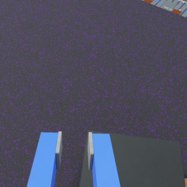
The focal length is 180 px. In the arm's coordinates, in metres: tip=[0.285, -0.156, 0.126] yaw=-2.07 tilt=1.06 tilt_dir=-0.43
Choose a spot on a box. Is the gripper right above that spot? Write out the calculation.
Box: pixel (141, 162)
Going straight down, the gripper lands at: (85, 167)
Gap right in the image ≈ 0.059 m
Gap up in the image ≈ -0.006 m (measured in the arm's xy plane; from this camera angle, the point appears above the landing spot)
Image right, in the arm's axes = (cos(yaw), sin(yaw)) = (cos(-2.07), sin(-2.07)) = (-0.479, -0.878)
Image up, in the arm's axes = (-sin(yaw), cos(yaw)) = (0.878, -0.479)
Move = gap right · image right + gap up · image up = 0.059 · (-0.479, -0.878) + (-0.006) · (0.878, -0.479) = (-0.034, -0.049) m
Goal = tip + move = (0.285, -0.156) + (-0.034, -0.049) = (0.251, -0.205) m
Distance to move = √((-0.034)² + (-0.049)²) = 0.060 m
Lined up (within 0.02 m)? 0.060 ≥ 0.02, so no
